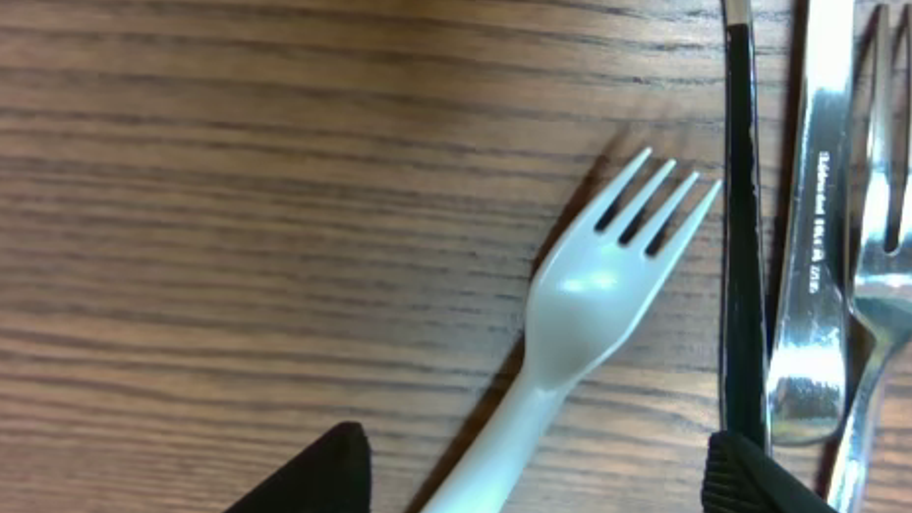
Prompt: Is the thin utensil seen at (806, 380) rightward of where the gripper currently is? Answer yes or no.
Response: yes

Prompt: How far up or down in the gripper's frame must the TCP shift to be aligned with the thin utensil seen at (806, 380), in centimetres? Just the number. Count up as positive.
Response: -2.3

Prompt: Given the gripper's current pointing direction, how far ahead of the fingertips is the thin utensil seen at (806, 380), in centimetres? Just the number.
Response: 4.4

